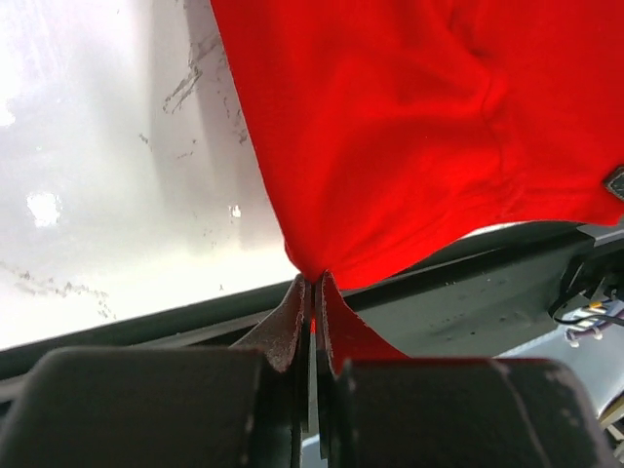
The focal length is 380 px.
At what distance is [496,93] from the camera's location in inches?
6.97

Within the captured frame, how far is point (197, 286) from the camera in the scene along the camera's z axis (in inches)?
6.91

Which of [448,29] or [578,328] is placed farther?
[578,328]

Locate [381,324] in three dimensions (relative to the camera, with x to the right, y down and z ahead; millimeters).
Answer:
(42, 59, 252)

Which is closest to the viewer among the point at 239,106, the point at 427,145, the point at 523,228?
the point at 239,106

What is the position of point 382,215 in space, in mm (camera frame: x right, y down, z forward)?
(29, -9, 167)

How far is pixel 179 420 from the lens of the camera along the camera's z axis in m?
0.030

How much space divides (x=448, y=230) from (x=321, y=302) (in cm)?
11.1

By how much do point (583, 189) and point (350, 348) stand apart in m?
0.197

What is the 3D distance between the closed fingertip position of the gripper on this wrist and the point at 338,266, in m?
0.018

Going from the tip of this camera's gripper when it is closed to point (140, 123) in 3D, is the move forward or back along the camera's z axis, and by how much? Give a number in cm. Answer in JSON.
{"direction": "back", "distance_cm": 1.8}

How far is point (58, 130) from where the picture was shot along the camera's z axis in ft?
0.398

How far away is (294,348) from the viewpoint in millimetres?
77

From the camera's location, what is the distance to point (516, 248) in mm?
297

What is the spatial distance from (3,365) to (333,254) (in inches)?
5.60

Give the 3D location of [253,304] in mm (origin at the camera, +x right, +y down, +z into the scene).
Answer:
(-33, 36, 198)

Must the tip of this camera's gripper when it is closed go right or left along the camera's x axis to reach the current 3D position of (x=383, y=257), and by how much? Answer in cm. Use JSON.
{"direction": "right", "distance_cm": 3.2}

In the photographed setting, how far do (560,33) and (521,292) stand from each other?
213 millimetres

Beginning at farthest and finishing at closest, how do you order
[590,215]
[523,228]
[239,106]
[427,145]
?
[523,228] > [590,215] > [427,145] > [239,106]

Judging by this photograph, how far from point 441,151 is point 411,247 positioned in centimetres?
4.7

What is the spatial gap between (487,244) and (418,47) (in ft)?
0.544

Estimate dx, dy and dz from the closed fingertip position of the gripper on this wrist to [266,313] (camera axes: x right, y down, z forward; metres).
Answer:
(-0.026, 0.023, 0.056)

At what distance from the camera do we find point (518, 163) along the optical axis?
0.196 meters

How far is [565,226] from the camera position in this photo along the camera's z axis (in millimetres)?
314

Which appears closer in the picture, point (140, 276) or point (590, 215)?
point (140, 276)

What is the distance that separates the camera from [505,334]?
346 mm

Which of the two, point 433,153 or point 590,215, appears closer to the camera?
point 433,153
